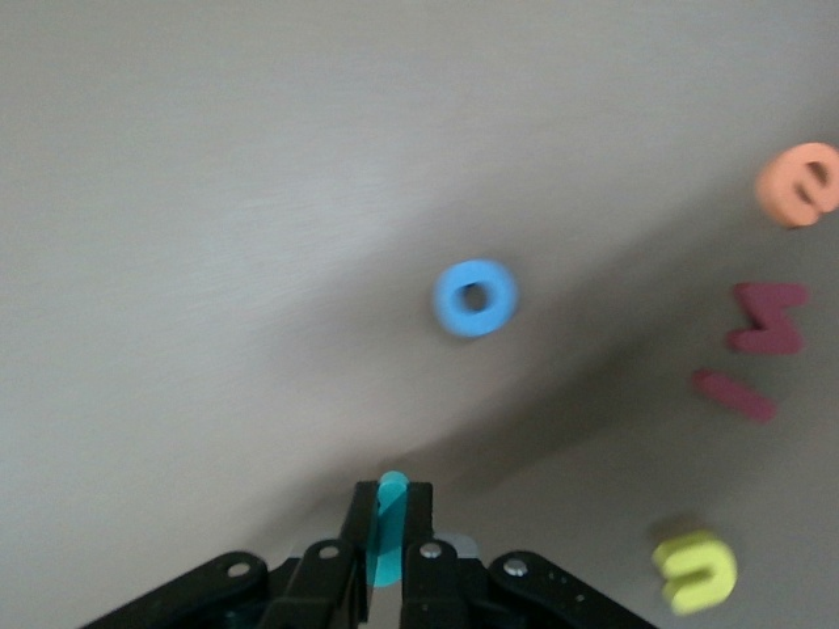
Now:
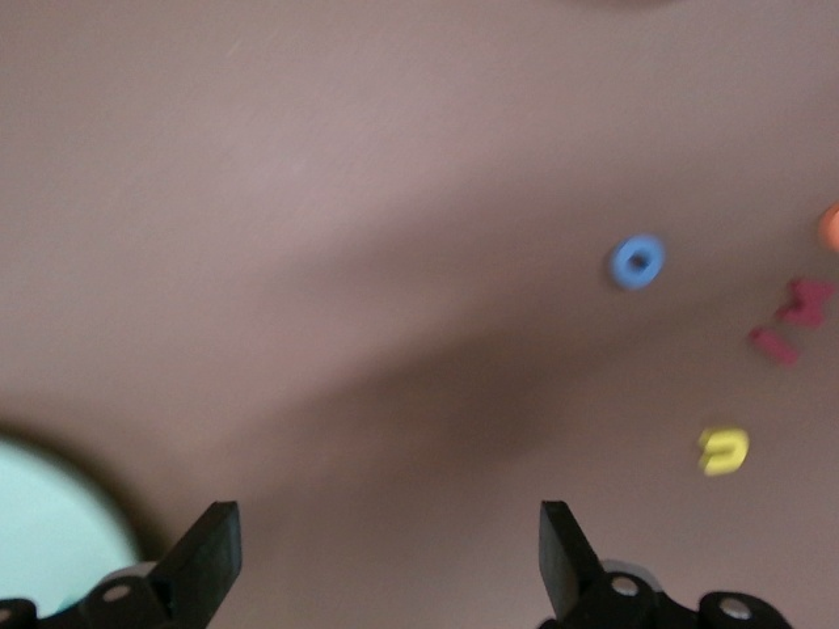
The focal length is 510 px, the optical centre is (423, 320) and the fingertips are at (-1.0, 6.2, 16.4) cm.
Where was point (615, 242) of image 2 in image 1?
[432, 278]
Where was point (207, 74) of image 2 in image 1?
out of view
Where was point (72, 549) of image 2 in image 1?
out of view
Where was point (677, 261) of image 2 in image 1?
[537, 286]
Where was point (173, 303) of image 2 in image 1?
out of view
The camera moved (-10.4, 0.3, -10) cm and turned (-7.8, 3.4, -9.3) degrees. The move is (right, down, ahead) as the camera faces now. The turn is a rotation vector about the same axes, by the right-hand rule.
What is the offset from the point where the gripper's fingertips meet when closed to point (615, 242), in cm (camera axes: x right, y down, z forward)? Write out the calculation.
Match in image 1: (432, 278)
Lens distortion: small
With the camera's turn undone = (432, 278) rotated by (7.8, -3.4, 9.3) degrees = (414, 207)
Shift in x = 414 − 615 = -201 px
Pixels from centre = 414 − 423 = -9 px
Depth = (focal length × move right − pixels from centre × move ahead) ÷ shift = (510 × (-10.4) − (-9) × (-10)) ÷ (-201) = (-5304 − 90) ÷ (-201) = -5394 ÷ (-201) = 26.8 cm
Right of the camera = (x − centre x) × depth ÷ focal length = (615 − 423) × 26.8 ÷ 510 = 10.1 cm
Down from the camera = (y − centre y) × depth ÷ focal length = (242 − 320) × 26.8 ÷ 510 = -4.1 cm
Offset = (right, down, depth) − fingertips = (10.1, -4.1, 26.8) − (-1.0, 6.2, 16.4) = (11.1, -10.3, 10.4) cm
If I closed now, would that point be between the fingertips? no
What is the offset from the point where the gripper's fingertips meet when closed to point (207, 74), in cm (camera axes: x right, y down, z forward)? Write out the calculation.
Match in image 1: out of view, so can't triangulate
Estimated depth ≈ 23.8 cm
Right of the camera ≈ -10.2 cm
Down from the camera ≈ -11.6 cm
Offset = (right, down, depth) − fingertips = (-10.2, -11.6, 23.8) − (-1.0, 6.2, 16.4) = (-9.2, -17.8, 7.4) cm
If I closed now, would that point be between the fingertips? no
